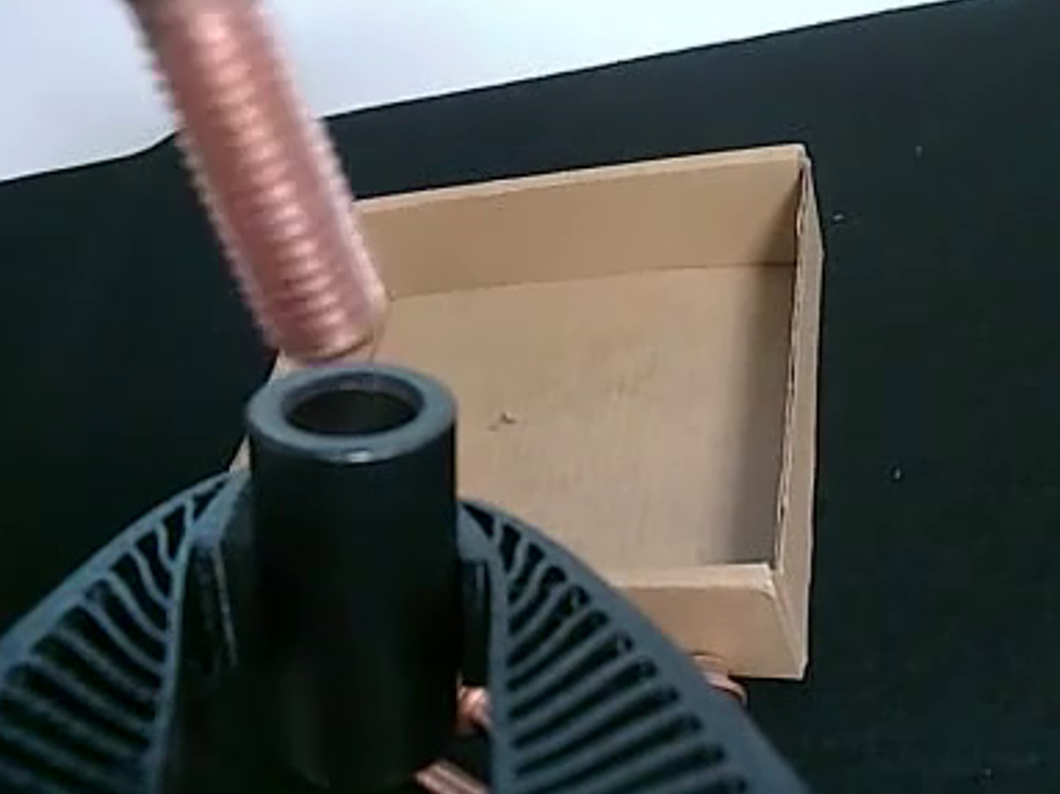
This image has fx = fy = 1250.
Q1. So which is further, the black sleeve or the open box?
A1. The open box

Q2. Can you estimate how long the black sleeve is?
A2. 0.042 metres

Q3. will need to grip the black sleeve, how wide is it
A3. 0.019 metres

